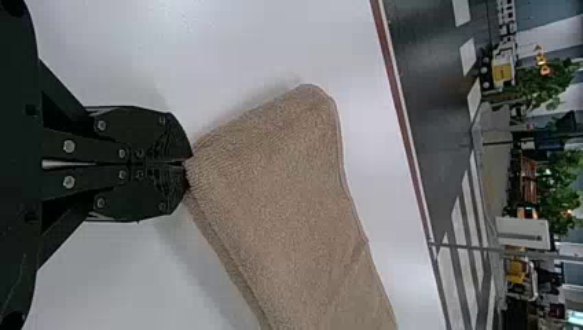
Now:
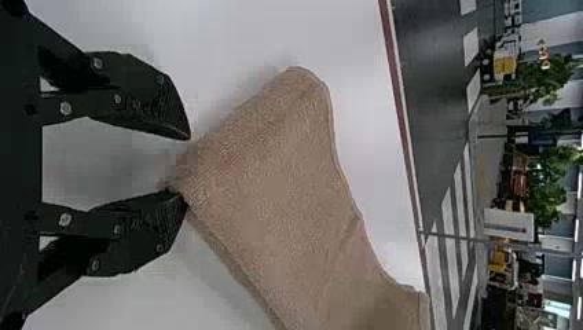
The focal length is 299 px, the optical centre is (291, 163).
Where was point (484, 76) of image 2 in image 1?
[484, 84]
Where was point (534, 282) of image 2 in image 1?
[554, 292]
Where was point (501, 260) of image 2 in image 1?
[518, 270]
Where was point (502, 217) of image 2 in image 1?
[515, 225]
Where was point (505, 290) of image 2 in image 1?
[525, 302]
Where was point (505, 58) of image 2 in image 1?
[503, 65]
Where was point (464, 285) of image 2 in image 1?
[481, 298]
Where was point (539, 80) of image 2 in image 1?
[540, 85]
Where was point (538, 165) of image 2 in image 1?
[547, 170]
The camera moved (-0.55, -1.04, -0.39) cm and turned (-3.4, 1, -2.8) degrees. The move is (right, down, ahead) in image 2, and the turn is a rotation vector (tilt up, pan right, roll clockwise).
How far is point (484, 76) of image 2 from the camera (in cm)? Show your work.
Same point in image 1: (484, 84)
Lens distortion: small
Corrected for the turn = (484, 84) rotated by (3.4, -1, 2.8) degrees = (484, 75)
Shift in y = 75 − 76 = -1 px, too small to triangulate
Depth by eye ≈ 734.8 cm
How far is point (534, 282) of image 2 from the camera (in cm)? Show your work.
Same point in image 1: (554, 292)
Lens distortion: small
Corrected for the turn = (554, 292) rotated by (3.4, -1, 2.8) degrees = (533, 282)
Shift in x = 533 − 534 = -1 px, too small to triangulate
Depth by eye ≈ 834.4 cm
